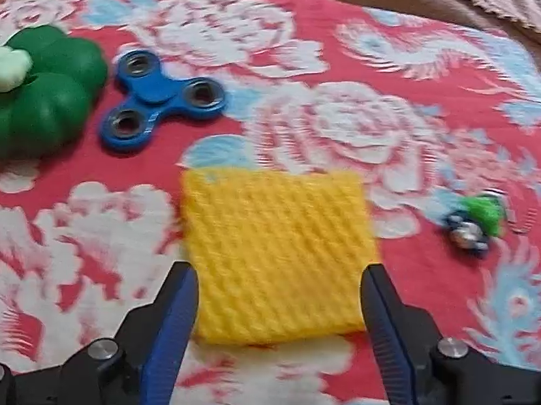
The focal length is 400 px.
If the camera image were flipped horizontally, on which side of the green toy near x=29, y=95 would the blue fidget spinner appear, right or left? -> Left
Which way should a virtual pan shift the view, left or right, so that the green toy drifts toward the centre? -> Left
